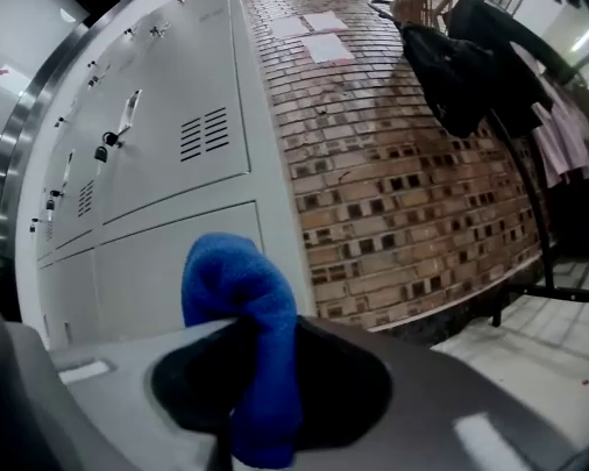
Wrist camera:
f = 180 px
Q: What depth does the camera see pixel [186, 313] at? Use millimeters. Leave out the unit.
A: 90
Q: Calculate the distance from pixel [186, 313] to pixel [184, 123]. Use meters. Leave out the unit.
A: 0.232
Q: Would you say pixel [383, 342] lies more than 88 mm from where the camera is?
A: Nope
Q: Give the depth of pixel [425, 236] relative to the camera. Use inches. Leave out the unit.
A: 21.8
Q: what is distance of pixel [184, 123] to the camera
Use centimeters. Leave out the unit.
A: 18.1
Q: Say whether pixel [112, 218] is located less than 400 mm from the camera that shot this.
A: Yep
